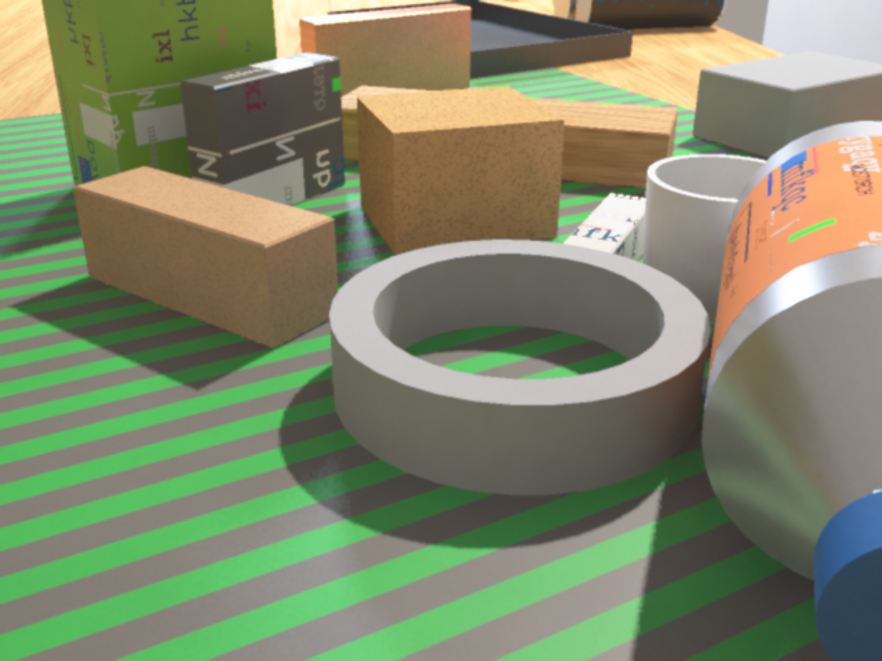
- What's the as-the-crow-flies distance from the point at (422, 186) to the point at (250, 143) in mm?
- About 75 mm
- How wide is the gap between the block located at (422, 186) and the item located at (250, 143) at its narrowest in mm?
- About 22 mm
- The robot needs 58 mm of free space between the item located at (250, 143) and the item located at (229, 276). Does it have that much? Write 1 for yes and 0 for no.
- 0
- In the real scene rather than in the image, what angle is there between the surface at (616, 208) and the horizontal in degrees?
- About 0°
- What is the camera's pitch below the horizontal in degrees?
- About 27°
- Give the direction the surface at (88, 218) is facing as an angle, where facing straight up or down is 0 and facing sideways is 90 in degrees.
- About 90°
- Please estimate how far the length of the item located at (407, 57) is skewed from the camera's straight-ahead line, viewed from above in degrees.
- About 55°
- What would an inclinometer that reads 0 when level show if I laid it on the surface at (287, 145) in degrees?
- About 90°
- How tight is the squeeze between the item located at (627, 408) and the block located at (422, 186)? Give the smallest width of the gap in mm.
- About 52 mm
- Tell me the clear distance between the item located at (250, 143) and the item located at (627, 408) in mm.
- About 108 mm
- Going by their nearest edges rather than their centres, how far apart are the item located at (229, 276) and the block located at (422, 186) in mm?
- About 50 mm
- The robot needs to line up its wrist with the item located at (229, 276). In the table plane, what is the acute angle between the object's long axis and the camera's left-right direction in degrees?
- About 36°
